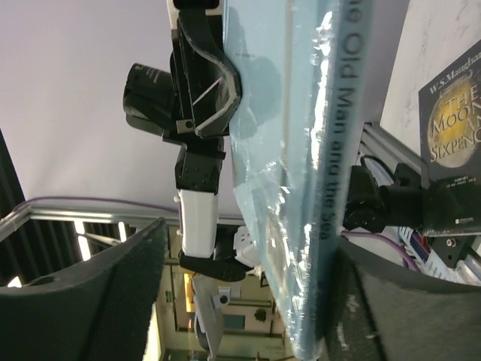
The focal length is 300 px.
Input: How far are the tips of the gripper jaws from the light-blue book at <301, 189> (m)? Number only.
Output: 0.062
